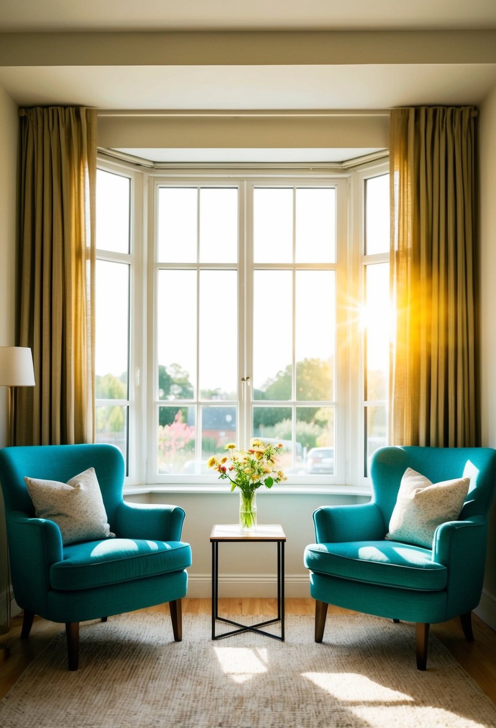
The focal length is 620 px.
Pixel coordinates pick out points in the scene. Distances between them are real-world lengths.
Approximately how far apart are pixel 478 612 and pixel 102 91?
12.4 ft

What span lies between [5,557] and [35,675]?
952 millimetres

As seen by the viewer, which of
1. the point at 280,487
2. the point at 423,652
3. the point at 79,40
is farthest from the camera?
the point at 280,487

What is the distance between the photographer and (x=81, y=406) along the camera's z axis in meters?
3.81

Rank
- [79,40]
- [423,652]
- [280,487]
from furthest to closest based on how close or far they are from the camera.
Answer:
1. [280,487]
2. [79,40]
3. [423,652]

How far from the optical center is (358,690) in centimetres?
268

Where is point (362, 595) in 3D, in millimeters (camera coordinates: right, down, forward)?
(556, 1122, 3002)

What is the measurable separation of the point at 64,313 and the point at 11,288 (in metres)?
0.34

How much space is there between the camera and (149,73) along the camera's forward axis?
136 inches

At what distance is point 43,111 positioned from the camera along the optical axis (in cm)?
386

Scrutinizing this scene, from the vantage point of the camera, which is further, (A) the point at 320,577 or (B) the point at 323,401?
(B) the point at 323,401

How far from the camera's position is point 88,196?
12.8 feet

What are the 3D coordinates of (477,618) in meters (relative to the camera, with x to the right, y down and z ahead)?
(1.32, 1.47, 3.57)

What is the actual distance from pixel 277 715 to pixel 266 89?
3237 mm

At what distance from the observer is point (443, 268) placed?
3.78 metres

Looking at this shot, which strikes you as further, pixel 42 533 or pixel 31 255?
pixel 31 255

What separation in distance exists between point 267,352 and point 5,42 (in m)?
2.39

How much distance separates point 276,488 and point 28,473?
1.57m

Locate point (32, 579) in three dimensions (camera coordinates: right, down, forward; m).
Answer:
(-1.03, 1.03, 2.97)

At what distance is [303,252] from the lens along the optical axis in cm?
432

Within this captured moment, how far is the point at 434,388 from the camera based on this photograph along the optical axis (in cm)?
375

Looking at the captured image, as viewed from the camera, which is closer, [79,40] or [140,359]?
[79,40]

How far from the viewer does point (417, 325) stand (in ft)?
12.5
